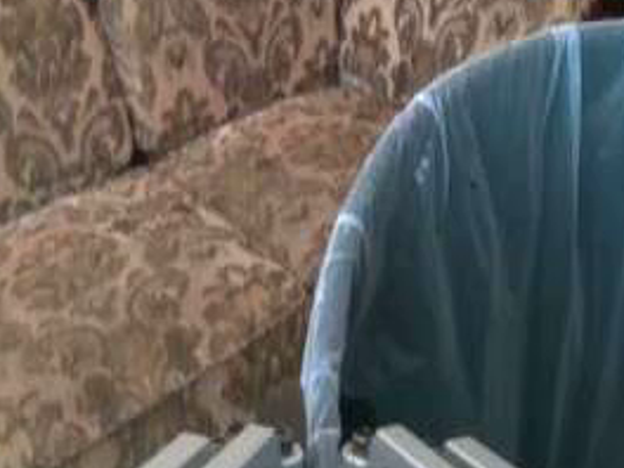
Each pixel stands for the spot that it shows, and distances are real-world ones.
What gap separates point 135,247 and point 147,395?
0.299 m

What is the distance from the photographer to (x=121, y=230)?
1.350 m

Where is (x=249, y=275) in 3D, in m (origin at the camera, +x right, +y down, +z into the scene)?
(-0.100, 0.046, 1.204)

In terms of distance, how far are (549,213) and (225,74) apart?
1.477 meters

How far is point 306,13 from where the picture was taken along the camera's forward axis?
1.786 m

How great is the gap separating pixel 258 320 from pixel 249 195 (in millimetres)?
345

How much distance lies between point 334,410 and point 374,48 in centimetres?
162.2

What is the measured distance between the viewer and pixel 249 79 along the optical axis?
5.632 ft

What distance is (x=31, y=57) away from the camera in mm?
1474

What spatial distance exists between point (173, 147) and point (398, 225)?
57.35 inches

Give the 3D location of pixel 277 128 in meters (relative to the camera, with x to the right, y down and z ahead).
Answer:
(-0.076, -0.172, 1.638)

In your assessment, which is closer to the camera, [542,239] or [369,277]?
[369,277]

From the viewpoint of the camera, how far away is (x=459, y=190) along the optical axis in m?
0.240

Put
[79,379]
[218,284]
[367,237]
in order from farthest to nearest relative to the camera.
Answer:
[218,284]
[79,379]
[367,237]

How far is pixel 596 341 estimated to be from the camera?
266 millimetres

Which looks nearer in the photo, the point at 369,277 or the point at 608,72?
the point at 369,277

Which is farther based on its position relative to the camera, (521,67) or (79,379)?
(79,379)

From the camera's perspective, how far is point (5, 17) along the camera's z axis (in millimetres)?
1443

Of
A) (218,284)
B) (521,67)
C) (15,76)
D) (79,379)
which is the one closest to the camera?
(521,67)

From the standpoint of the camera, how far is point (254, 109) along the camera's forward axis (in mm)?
1735

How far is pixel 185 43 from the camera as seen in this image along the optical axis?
1.630 m

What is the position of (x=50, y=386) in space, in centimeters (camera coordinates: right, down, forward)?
(-35.7, 15.4, 104.2)

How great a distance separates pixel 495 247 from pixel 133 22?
4.717 feet
